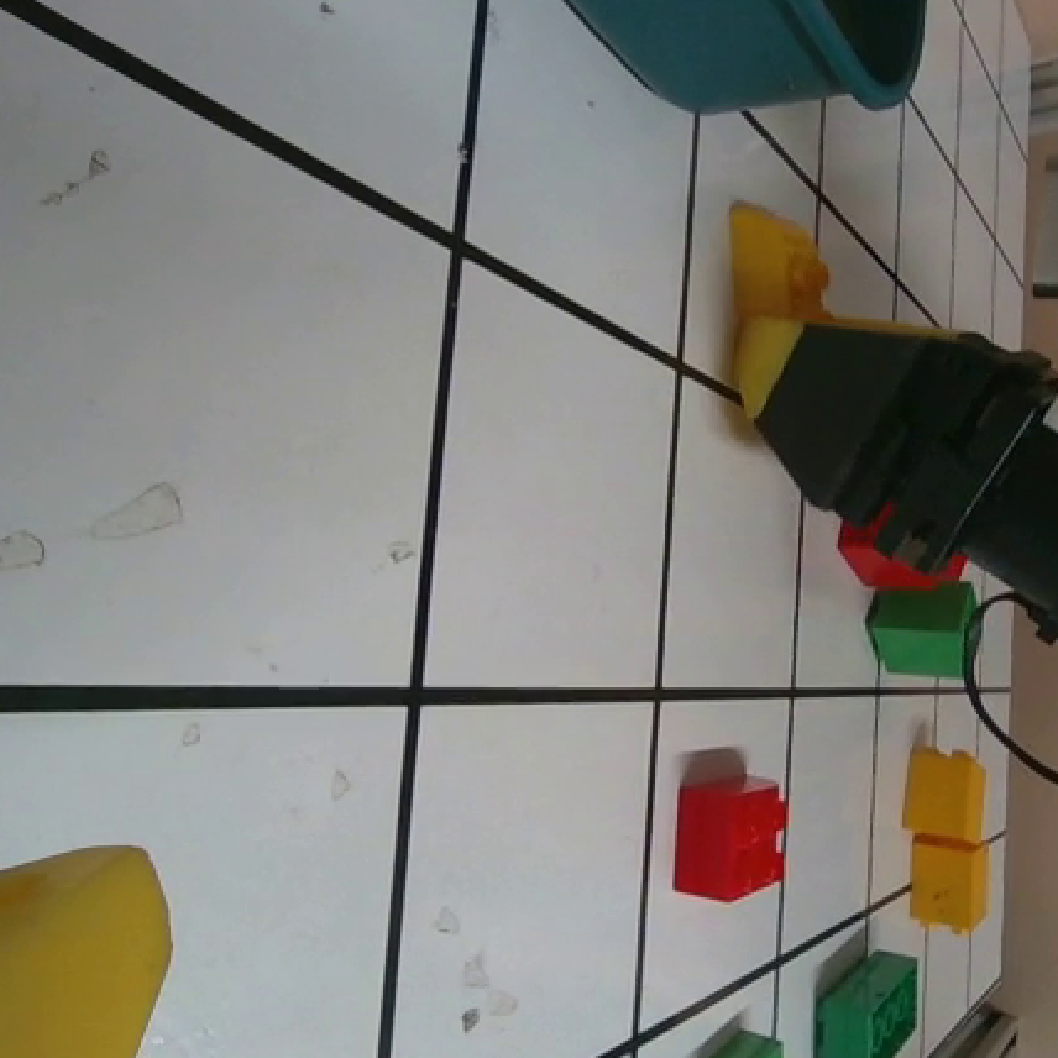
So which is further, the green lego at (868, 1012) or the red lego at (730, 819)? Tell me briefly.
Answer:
That would be the green lego.
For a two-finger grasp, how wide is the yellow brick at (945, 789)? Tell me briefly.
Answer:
It measures about 1.4 in.
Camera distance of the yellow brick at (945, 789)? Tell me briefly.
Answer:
About 19.2 in.
